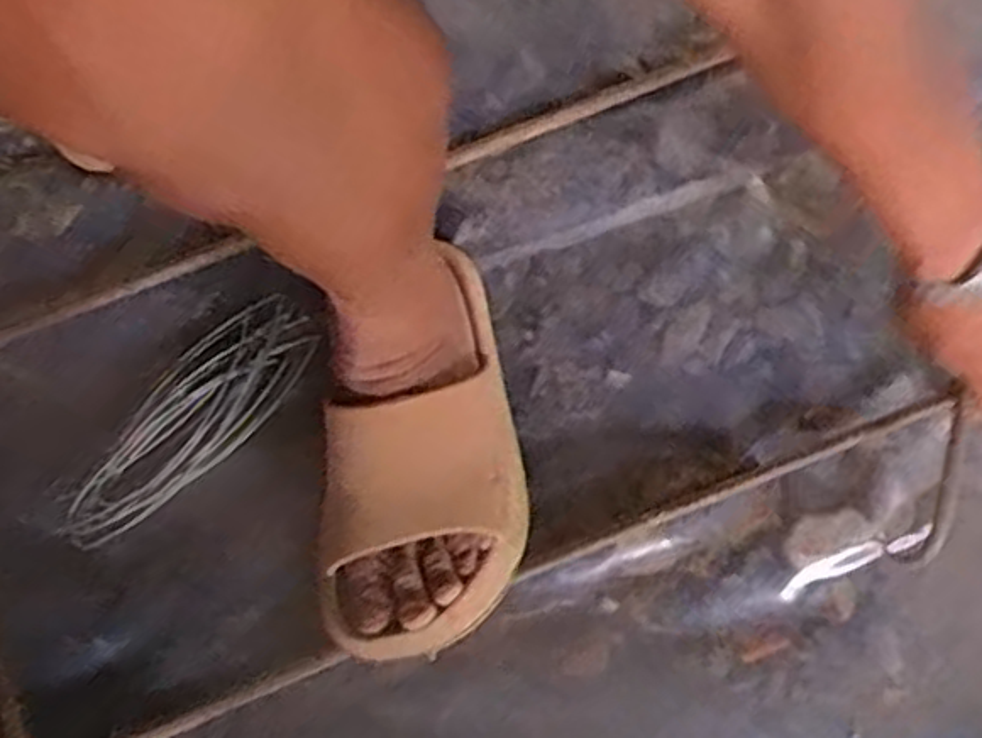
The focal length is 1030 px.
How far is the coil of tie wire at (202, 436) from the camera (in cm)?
66.7
